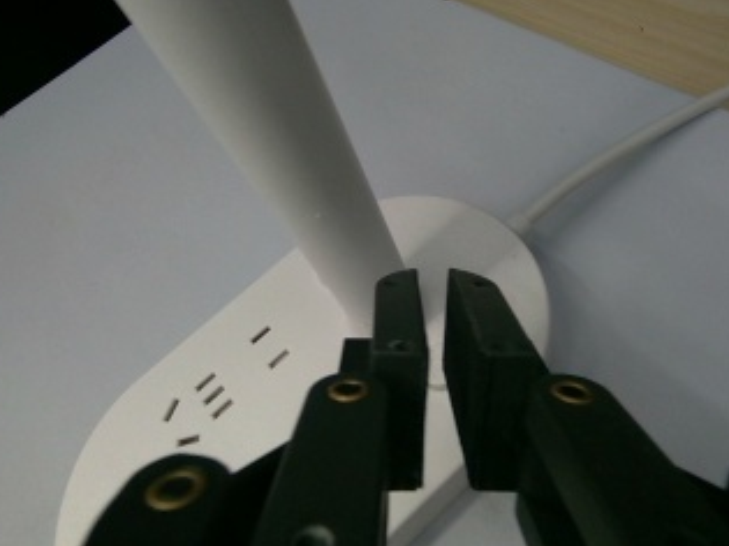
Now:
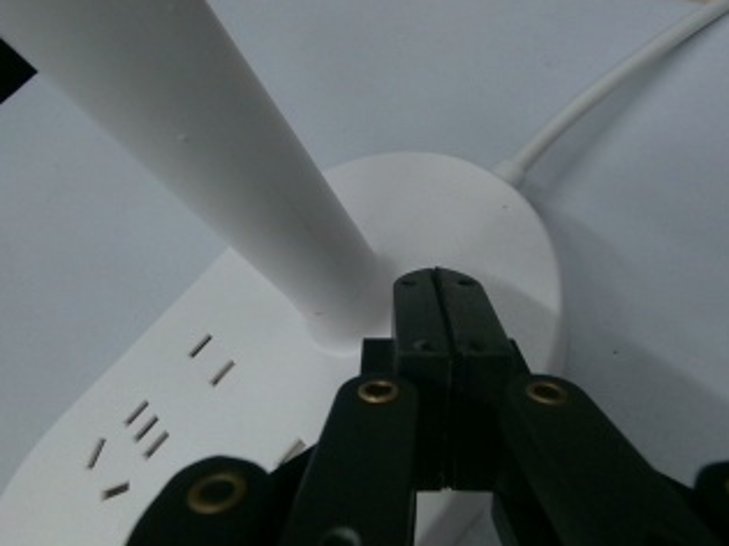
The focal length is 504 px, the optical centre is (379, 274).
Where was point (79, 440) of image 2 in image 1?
[156, 398]
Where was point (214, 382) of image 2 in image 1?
[271, 365]
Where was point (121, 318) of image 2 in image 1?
[175, 297]
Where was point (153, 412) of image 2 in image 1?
[220, 383]
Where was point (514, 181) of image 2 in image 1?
[522, 232]
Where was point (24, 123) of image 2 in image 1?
[82, 103]
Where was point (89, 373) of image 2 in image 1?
[145, 342]
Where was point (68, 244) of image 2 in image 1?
[126, 224]
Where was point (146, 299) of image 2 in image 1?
[199, 284]
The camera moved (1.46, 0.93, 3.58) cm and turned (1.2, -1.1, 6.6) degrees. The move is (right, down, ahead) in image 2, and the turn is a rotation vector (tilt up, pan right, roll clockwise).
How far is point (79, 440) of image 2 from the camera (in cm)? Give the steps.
Match in image 1: (156, 398)
Lens distortion: small
With the camera's turn undone = (156, 398) rotated by (-1.2, 1.1, -6.6) degrees = (182, 432)
Shift in x = 182 - 79 = 103 px
Pixels from centre = 182 - 379 = -197 px
Depth = (focal length * move right - pixels from centre * move ahead) / shift = (504 * 1.46 - (-197) * 3.58) / 103 = (735.84 - (-705.26)) / 103 = 1441.1 / 103 = 14.0 cm
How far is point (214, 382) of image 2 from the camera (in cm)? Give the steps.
Match in image 1: (271, 365)
Lens distortion: small
With the camera's turn undone = (271, 365) rotated by (-1.2, 1.1, -6.6) degrees = (292, 387)
Shift in x = 292 - 214 = 78 px
Pixels from centre = 292 - 379 = -87 px
Depth = (focal length * move right - pixels from centre * move ahead) / shift = (504 * 1.46 - (-87) * 3.58) / 78 = (735.84 - (-311.46)) / 78 = 1047.3 / 78 = 13.4 cm
